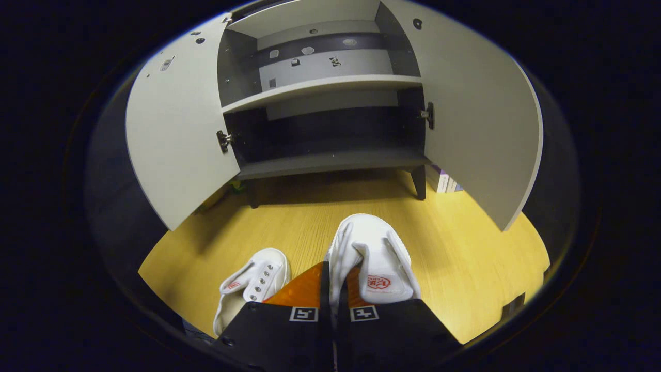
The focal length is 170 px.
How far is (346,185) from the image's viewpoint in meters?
0.501

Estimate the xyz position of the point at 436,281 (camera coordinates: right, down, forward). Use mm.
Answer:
(171, 169, 190)

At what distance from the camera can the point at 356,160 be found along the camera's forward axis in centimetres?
34.9

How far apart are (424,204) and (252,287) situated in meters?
0.409

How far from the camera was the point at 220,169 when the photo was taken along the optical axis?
31.5 centimetres

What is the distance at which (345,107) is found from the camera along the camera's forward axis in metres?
0.521

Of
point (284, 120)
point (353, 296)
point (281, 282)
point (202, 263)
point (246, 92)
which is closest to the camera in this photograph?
point (353, 296)

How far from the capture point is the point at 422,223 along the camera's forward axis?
31.4cm

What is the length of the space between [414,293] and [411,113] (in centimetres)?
45.6

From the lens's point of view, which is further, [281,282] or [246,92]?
[246,92]

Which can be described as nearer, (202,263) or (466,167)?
(466,167)

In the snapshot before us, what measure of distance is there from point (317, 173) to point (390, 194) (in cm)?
28.9

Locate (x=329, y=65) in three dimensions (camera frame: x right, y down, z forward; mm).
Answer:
(-6, -505, 430)

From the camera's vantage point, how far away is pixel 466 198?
0.353 metres

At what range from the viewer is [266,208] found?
0.454m

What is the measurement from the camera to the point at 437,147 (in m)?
0.254

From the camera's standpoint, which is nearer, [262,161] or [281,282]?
[281,282]

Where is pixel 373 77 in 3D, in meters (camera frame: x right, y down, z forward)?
(0.080, -0.241, 0.237)

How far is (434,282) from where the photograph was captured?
7.48 inches

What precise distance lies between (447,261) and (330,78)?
17.42 inches

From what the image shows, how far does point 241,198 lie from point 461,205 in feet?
2.257

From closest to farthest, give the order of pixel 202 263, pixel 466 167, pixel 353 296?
1. pixel 353 296
2. pixel 466 167
3. pixel 202 263

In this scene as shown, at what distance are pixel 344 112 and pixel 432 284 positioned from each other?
24.04 inches
